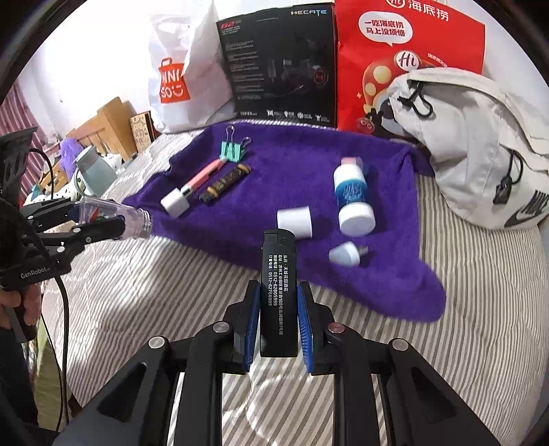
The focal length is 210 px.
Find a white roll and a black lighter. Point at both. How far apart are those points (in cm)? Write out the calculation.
White roll: pixel (294, 220), depth: about 19.6 cm
Black lighter: pixel (279, 282), depth: about 11.8 cm
Offset in the image plane: about 4.2 cm
Depth offset = 19.6 - 11.8 = 7.8 cm
Total distance = sqrt(offset in the image plane^2 + depth offset^2) = sqrt(4.2^2 + 7.8^2) = 8.9 cm
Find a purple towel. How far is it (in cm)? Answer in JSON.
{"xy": [292, 161], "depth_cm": 28.7}
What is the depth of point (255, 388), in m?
0.140
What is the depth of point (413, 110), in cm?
18.1
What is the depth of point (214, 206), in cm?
25.8
